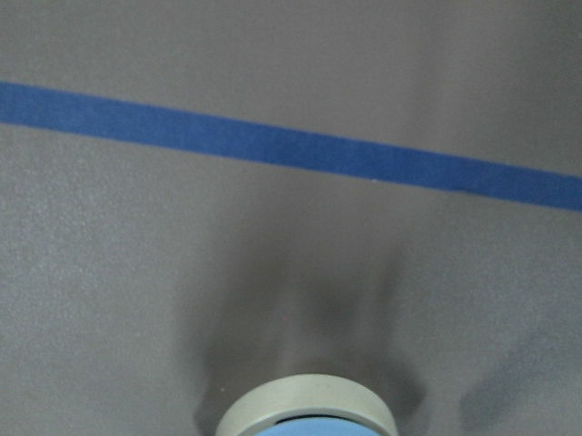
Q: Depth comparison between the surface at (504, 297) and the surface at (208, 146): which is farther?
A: surface at (504, 297)
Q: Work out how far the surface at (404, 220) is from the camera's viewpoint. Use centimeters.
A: 13.0
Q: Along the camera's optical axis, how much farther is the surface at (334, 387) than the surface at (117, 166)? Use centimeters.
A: 2.7
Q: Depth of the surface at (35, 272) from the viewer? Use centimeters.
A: 13.0
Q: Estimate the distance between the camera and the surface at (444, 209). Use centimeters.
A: 13.0
